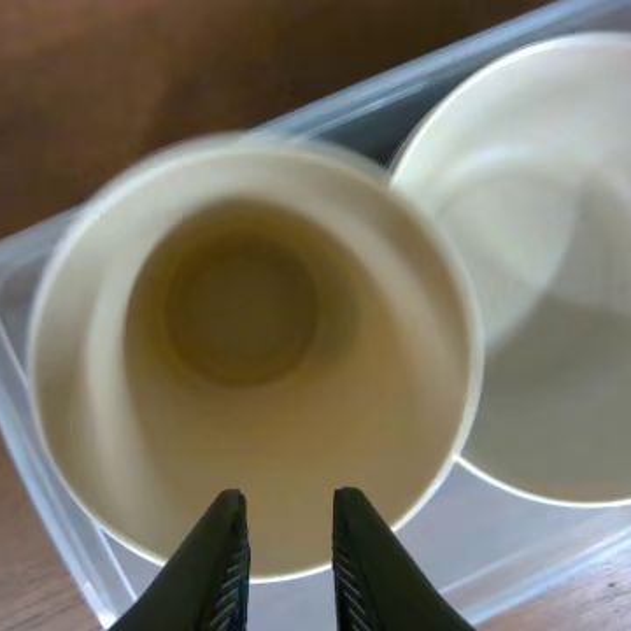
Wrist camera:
- whats the distance to the container located at column 495, row 544 from the gripper fingers
- Around 255 mm, I'd say.
